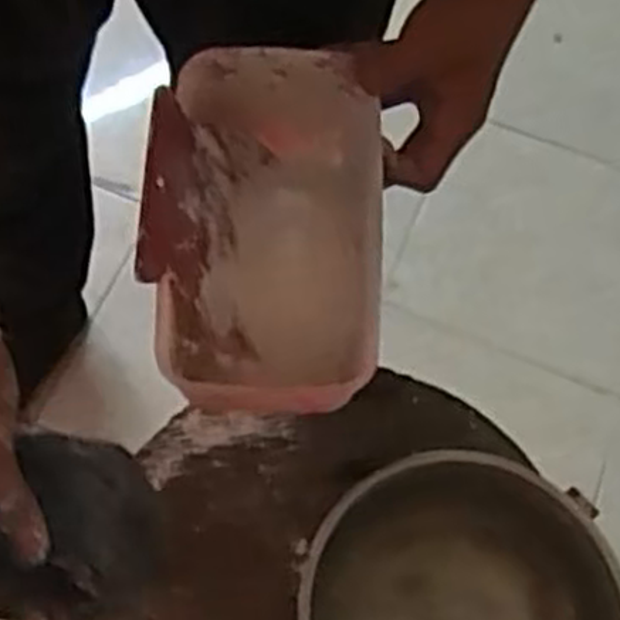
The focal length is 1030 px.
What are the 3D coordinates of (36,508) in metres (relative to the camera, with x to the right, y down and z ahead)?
(-0.107, 0.077, 0.407)

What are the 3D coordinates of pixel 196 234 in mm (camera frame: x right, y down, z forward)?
(-58, -39, 528)

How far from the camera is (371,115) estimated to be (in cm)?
53.9

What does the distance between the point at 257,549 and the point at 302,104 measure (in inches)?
11.39

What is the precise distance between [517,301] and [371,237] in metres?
0.772

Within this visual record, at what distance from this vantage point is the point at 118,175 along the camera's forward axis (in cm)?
131.7

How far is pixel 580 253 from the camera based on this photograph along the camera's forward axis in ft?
4.187

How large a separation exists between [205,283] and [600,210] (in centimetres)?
87.9

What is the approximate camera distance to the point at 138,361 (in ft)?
4.034

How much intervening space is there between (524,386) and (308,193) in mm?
746

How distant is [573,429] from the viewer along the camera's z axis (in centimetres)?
122.9

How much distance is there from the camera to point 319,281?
55.9 centimetres

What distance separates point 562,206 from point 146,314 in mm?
531

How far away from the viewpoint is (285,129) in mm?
587

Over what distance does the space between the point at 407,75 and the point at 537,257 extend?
762 mm

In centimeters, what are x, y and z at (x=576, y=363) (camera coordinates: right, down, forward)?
(31.7, 6.2, 125.1)

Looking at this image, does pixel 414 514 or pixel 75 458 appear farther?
pixel 414 514

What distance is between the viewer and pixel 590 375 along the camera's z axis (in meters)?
1.244

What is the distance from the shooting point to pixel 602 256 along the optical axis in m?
1.277
